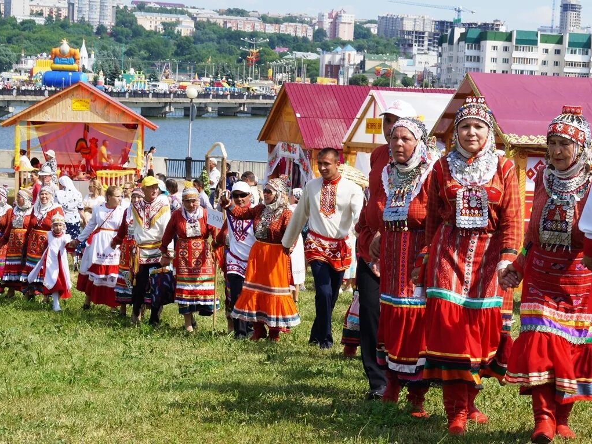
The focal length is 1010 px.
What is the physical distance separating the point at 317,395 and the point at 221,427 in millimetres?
1044

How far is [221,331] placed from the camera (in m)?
10.4

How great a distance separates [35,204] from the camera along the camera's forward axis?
12.5 meters

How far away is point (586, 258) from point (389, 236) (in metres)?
1.78

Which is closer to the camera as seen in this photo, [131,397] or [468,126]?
[468,126]

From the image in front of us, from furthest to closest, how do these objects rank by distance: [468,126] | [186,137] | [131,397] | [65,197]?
1. [186,137]
2. [65,197]
3. [131,397]
4. [468,126]

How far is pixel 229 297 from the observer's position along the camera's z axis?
33.9ft

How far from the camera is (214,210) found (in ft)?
32.7

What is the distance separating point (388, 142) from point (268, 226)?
291 centimetres

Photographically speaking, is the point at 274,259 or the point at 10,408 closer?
the point at 10,408

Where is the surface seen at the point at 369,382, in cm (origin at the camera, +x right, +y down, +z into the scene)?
(49, 107, 674)

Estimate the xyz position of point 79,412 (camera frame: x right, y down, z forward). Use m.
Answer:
(-1.38, 1.22, 6.46)

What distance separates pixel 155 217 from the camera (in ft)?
35.4

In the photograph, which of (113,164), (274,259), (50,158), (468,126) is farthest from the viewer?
(113,164)

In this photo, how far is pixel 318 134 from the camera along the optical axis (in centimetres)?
2088

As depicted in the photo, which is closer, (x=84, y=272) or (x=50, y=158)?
(x=84, y=272)

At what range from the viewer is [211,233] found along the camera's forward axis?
10.3 m

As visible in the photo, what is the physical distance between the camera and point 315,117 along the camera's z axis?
2164cm

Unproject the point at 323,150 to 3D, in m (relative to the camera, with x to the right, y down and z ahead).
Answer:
(0.23, -0.61, 8.73)

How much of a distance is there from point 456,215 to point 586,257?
106cm

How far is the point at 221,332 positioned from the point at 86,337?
136 cm

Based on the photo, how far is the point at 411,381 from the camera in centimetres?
622

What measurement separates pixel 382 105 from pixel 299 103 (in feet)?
16.7
